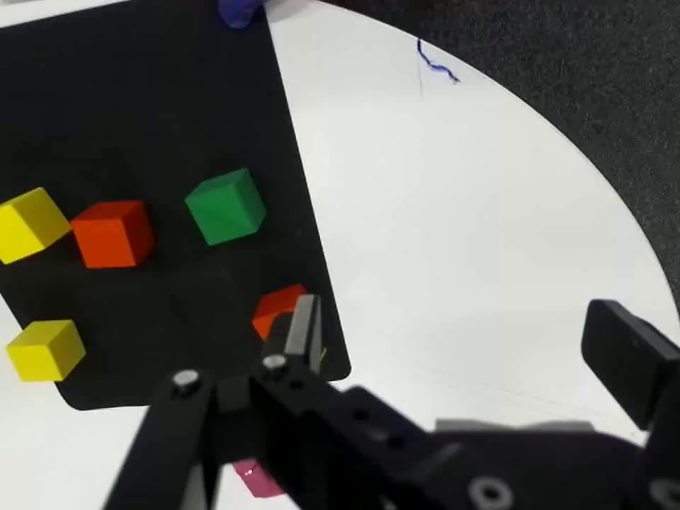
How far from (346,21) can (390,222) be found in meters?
0.18

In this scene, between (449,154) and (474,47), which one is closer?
(449,154)

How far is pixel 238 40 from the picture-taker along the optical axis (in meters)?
0.44

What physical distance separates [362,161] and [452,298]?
178mm

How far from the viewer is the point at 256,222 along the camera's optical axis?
468 millimetres

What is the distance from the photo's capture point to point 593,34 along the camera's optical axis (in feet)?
3.83

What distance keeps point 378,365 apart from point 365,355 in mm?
20

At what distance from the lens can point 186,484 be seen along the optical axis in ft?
0.27

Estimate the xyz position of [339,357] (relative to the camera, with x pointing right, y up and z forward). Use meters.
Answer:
(0.000, -0.117, 0.590)

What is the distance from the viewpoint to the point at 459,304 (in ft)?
1.80

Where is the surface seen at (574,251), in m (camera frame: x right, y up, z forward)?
(0.236, 0.003, 0.513)

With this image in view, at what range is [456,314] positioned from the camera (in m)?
0.56

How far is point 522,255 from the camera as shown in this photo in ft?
1.70

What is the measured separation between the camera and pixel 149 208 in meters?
0.52

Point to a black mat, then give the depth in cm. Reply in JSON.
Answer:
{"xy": [144, 142], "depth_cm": 48.6}

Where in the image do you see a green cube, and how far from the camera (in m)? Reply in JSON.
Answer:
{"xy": [226, 207], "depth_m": 0.451}

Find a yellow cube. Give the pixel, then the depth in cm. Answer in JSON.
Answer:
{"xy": [20, 224], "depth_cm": 47.8}

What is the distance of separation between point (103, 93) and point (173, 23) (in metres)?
0.09

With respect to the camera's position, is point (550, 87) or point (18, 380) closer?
point (18, 380)

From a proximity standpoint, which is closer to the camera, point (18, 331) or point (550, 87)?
point (18, 331)
